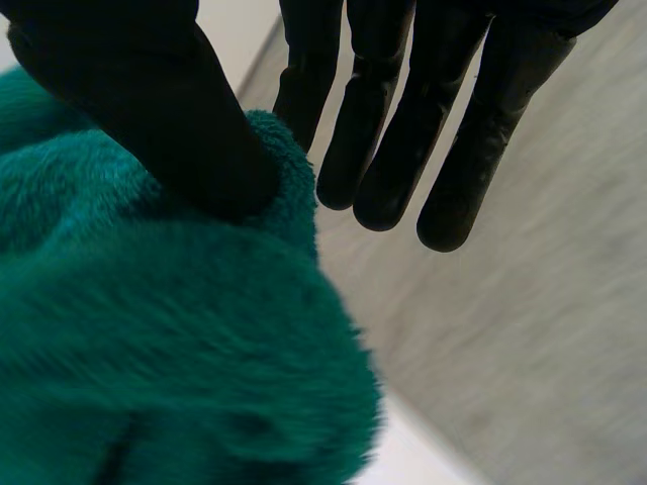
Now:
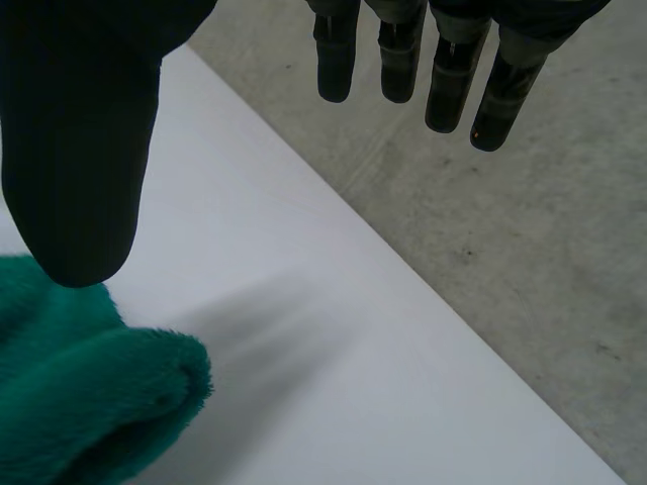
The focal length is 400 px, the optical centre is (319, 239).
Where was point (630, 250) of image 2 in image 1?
out of view
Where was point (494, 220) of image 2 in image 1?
[520, 374]
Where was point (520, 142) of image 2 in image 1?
[529, 303]
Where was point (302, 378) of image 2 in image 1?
out of view
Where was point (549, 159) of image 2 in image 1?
[558, 317]
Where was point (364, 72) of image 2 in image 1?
[384, 245]
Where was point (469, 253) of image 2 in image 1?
[501, 406]
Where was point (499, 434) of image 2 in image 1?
out of view
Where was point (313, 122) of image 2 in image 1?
[343, 287]
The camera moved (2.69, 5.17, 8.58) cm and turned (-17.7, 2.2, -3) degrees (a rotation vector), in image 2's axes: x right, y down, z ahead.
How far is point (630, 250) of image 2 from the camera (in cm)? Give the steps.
Match in image 1: out of view, so can't triangulate
Depth ≈ 47.7 cm
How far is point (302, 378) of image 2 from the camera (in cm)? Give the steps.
Match in image 1: out of view, so can't triangulate
Depth ≈ 31.4 cm
